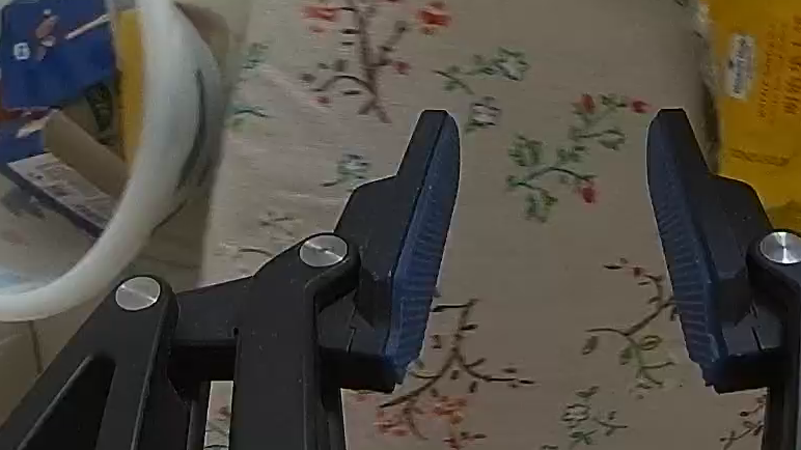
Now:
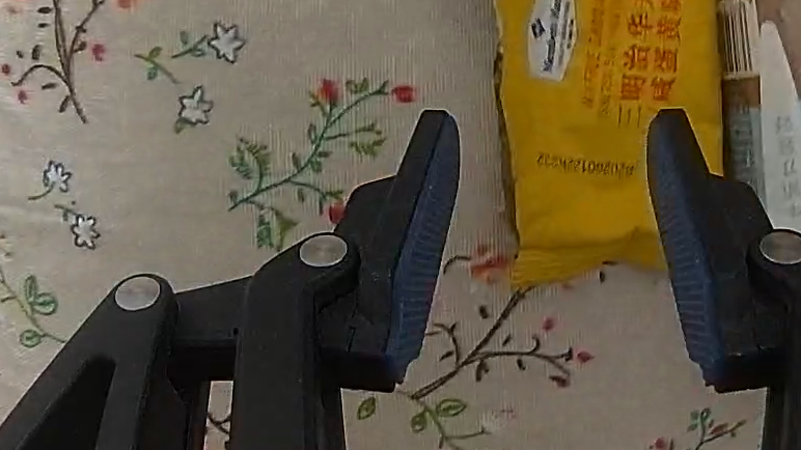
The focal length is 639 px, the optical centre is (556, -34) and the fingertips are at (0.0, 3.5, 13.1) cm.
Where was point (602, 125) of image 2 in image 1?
[770, 130]
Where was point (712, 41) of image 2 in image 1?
out of view
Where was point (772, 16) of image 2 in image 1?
out of view
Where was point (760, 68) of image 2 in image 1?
out of view
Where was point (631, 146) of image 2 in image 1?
[786, 145]
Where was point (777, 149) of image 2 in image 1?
out of view
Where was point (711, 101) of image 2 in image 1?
out of view
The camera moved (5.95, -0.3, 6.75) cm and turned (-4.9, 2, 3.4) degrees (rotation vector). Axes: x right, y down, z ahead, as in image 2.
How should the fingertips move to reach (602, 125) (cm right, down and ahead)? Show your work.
Same point in image 1: (770, 130)
Lens distortion: too large to triangulate
Depth ~ 14.8 cm
Right of the camera = (x - centre x) * depth / focal length = (602 - 556) * 14.8 / 639 = 1.1 cm
Down from the camera = (y - centre y) * depth / focal length = (125 - (-34)) * 14.8 / 639 = 3.7 cm
From the fingertips = (right, down, depth) - fingertips = (1.1, 3.7, 14.8) - (0.0, 3.5, 13.1) = (1.1, 0.2, 1.7) cm
Between the fingers? no
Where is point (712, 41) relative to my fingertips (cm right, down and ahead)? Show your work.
Same point in image 1: out of view, so can't triangulate
Depth ~ 15.5 cm
Right of the camera = (x - centre x) * depth / focal length = (712 - 556) * 15.5 / 639 = 3.8 cm
Down from the camera = (y - centre y) * depth / focal length = (41 - (-34)) * 15.5 / 639 = 1.8 cm
From the fingertips = (right, down, depth) - fingertips = (3.8, 1.8, 15.5) - (0.0, 3.5, 13.1) = (3.8, -1.7, 2.4) cm
Between the fingers? no
